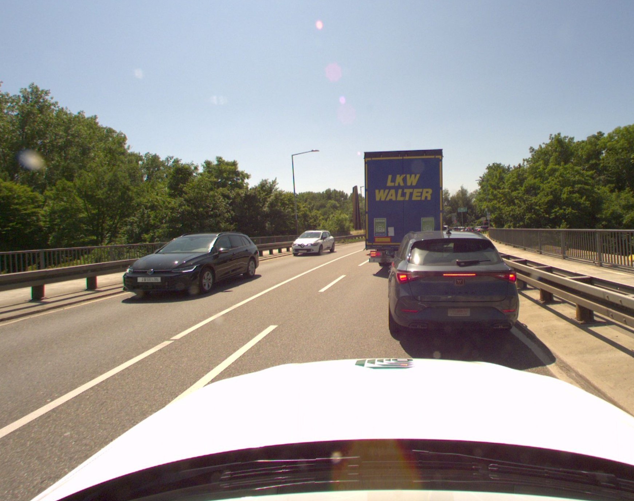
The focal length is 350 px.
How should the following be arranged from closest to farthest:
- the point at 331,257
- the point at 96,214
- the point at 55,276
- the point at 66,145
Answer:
the point at 55,276, the point at 331,257, the point at 96,214, the point at 66,145

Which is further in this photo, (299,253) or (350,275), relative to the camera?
(299,253)

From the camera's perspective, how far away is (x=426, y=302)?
160 inches

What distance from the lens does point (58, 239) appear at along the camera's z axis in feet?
127

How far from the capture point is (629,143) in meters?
47.1

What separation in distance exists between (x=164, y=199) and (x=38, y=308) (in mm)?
25338

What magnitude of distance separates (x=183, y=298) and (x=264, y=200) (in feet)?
87.7

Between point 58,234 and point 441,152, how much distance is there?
39.5 metres

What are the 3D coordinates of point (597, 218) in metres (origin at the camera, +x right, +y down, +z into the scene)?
(39.12, -4.25, 42.99)

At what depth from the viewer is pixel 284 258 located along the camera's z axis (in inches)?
778

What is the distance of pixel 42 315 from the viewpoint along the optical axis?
7610 millimetres

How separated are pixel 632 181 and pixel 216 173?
66.6 meters

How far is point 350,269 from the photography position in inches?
523

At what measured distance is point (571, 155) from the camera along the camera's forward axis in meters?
52.7

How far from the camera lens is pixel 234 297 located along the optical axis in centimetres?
849

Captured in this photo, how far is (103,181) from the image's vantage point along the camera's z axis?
42794mm

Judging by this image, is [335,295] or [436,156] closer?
[335,295]

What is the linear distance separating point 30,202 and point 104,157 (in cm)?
2474

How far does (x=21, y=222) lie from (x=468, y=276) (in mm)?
45922

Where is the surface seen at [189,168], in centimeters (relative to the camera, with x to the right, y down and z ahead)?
(-1134, -760, 3479)

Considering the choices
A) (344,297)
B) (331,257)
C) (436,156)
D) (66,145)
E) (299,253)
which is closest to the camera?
(344,297)

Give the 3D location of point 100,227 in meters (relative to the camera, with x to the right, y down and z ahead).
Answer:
(-22.48, -2.60, 42.50)

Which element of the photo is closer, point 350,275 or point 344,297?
point 344,297
